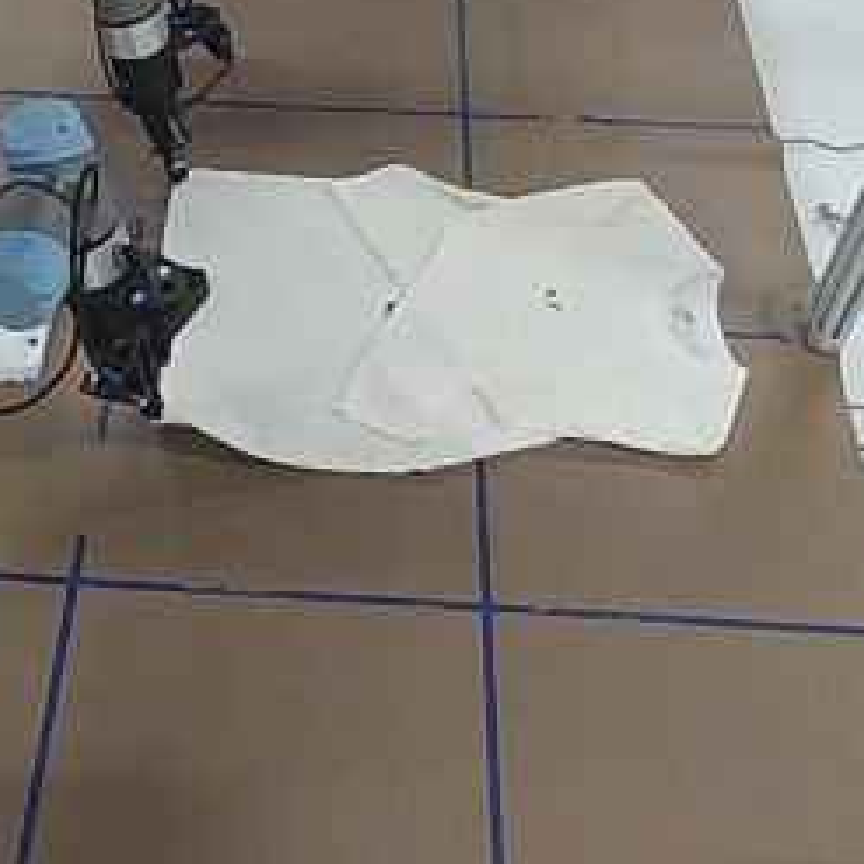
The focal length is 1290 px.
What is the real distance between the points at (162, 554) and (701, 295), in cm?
71.8
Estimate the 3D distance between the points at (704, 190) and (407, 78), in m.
0.43
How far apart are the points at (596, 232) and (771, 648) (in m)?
0.61
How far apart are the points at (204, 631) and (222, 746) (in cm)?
12.7
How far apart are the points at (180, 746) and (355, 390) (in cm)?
47.0
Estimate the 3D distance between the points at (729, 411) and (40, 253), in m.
0.79
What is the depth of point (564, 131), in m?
1.69
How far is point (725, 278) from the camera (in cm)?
151.1
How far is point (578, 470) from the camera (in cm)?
134.0
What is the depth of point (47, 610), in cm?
123.3
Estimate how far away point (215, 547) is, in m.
1.28
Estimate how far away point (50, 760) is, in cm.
114.1
